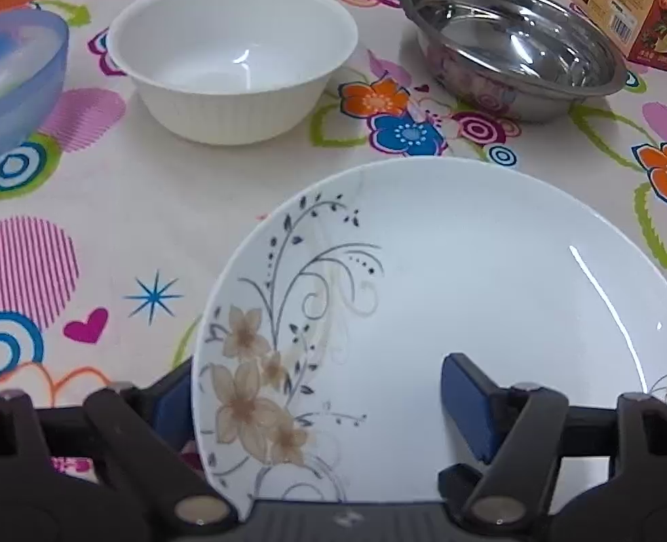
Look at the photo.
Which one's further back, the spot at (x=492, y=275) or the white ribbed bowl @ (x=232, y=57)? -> The white ribbed bowl @ (x=232, y=57) is the farther one.
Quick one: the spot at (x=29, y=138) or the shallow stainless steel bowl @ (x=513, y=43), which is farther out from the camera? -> the shallow stainless steel bowl @ (x=513, y=43)
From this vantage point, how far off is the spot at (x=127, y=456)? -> Close to 7.5 centimeters.
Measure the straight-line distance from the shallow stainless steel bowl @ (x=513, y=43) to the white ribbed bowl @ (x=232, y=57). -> It's about 17.9 centimeters.
